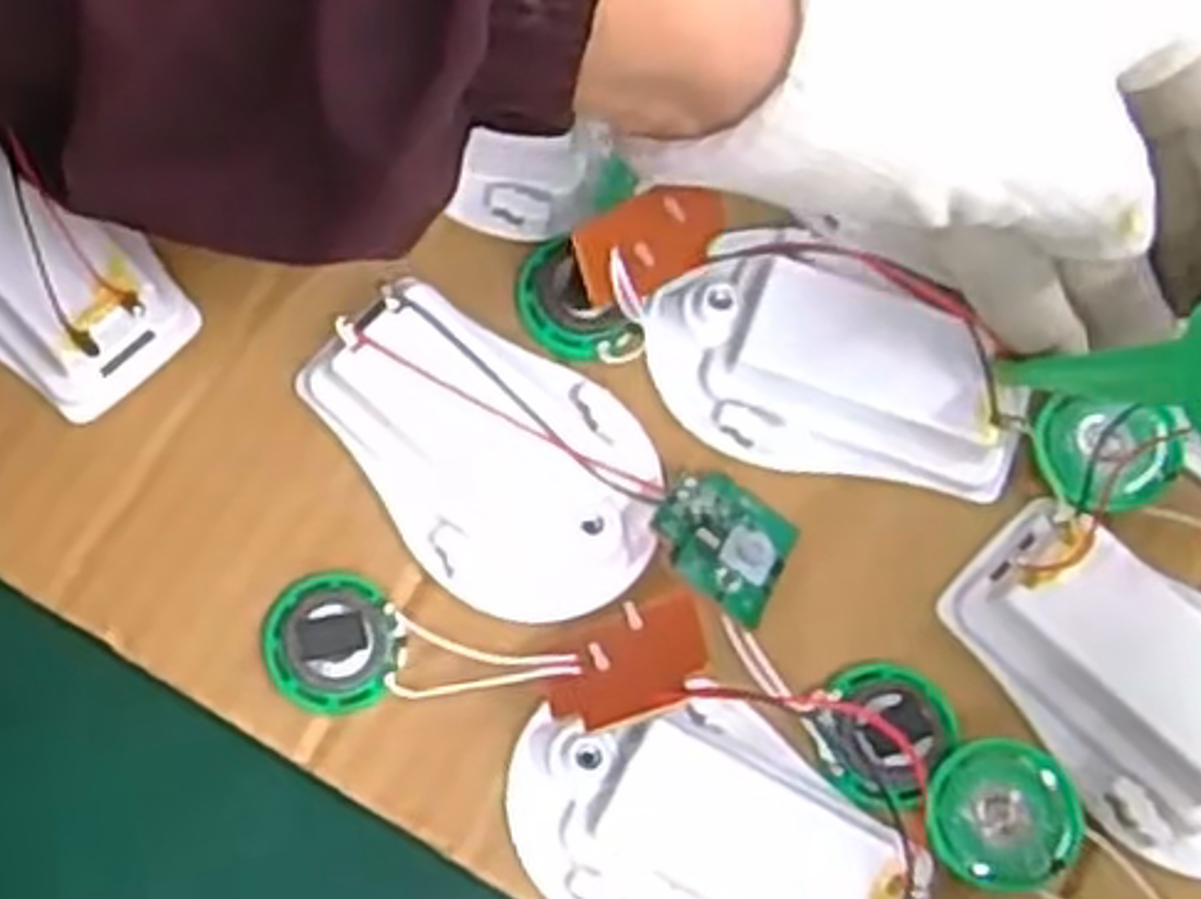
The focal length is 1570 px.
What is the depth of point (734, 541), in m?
0.314
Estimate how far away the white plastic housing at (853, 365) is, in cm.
32.8
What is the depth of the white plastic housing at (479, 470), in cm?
32.5
